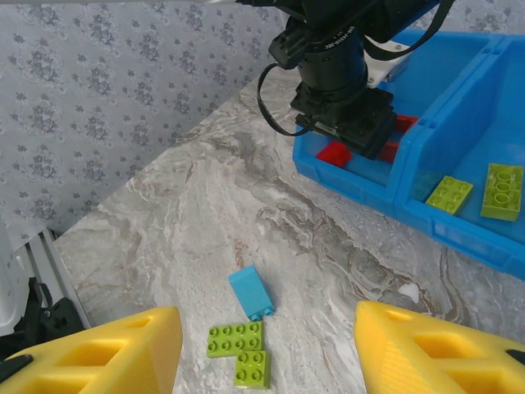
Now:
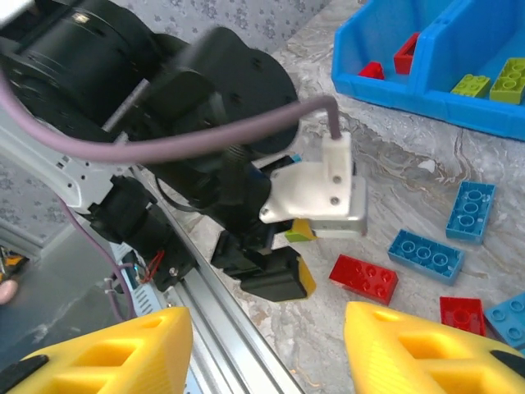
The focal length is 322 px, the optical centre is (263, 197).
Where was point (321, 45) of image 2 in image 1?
[279, 103]
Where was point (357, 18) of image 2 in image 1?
hidden
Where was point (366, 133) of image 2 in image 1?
[333, 231]
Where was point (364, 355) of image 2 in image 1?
on the gripper
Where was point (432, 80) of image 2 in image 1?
[415, 189]
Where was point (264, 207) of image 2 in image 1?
out of view
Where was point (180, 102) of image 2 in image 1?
moved
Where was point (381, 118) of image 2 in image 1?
[350, 213]
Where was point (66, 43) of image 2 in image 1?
moved
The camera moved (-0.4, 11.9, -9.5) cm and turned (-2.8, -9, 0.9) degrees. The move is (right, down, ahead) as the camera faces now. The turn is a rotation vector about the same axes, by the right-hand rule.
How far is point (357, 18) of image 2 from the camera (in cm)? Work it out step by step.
Same point in image 1: hidden, so can't triangulate
Estimated depth ≈ 48.3 cm
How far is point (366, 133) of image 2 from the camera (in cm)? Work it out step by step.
Same point in image 1: (333, 231)
Lens distortion: small
Corrected for the turn = (333, 231) rotated by (2.8, 9, -0.9) degrees = (388, 215)
Disparity in y = 215 - 133 = 82 px
Pixels from centre = 215 - 197 = 18 px
Depth = (focal length * move down - pixels from centre * move ahead) / disparity = (322 * 11.9 - 18 * (-9.5)) / 82 = (3831.8 - (-171)) / 82 = 4002.8 / 82 = 48.8 cm
